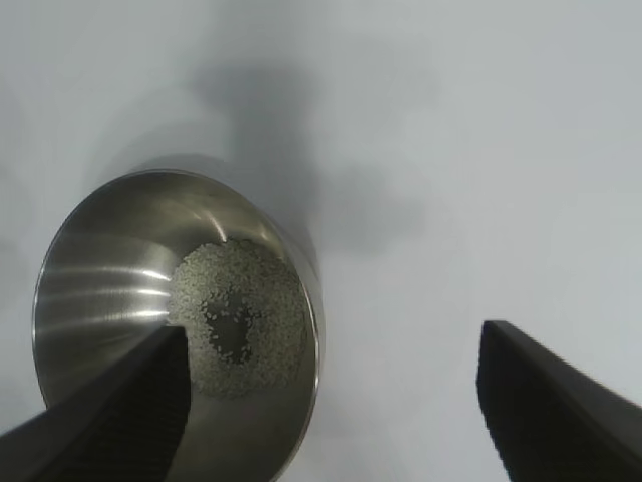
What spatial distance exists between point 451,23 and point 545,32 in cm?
5.9

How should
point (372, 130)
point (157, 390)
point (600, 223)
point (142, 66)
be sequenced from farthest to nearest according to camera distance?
point (142, 66)
point (372, 130)
point (600, 223)
point (157, 390)

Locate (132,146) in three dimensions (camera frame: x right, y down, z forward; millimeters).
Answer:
(-157, -68, 423)

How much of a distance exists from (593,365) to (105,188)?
1.025 feet

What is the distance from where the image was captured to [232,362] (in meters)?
0.383

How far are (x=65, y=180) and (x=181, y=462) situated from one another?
25.3cm

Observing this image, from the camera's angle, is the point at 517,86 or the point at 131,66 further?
the point at 131,66

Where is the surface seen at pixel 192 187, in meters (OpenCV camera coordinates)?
(-0.083, -0.026, 0.324)

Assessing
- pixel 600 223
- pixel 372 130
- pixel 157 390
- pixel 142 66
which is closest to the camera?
pixel 157 390

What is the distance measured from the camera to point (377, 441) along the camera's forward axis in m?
0.348

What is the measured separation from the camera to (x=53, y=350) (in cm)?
34.4

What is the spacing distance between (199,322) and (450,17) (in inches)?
11.15

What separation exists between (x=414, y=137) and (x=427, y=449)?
207mm

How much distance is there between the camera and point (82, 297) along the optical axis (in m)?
0.355

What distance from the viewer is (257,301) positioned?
37.8 centimetres

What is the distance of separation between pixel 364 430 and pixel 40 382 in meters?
0.214

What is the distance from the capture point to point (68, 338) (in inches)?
13.82

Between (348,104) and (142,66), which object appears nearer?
(348,104)

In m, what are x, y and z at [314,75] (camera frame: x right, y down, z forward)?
(-0.007, -0.112, 0.377)

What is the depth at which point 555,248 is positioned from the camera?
321 millimetres

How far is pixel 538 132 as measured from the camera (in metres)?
0.328

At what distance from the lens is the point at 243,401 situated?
1.224ft
